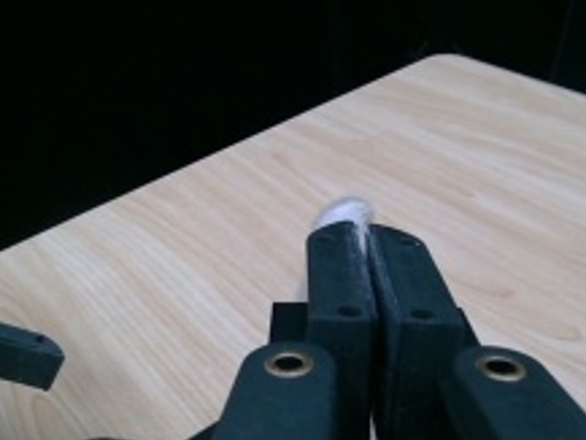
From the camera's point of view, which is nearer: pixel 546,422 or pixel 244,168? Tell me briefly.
Should be pixel 546,422.

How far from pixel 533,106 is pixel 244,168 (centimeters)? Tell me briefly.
Estimated: 23.8 cm.

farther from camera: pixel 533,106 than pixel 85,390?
yes

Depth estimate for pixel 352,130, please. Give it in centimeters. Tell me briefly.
Close to 47.0 cm.

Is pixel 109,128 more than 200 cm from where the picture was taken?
no

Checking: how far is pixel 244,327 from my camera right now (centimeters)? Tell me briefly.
31.3 cm from the camera.

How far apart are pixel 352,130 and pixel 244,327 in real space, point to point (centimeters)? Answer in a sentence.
The distance is about 21.6 cm.

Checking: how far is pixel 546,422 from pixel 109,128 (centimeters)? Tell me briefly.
Around 90.2 cm, point to point.

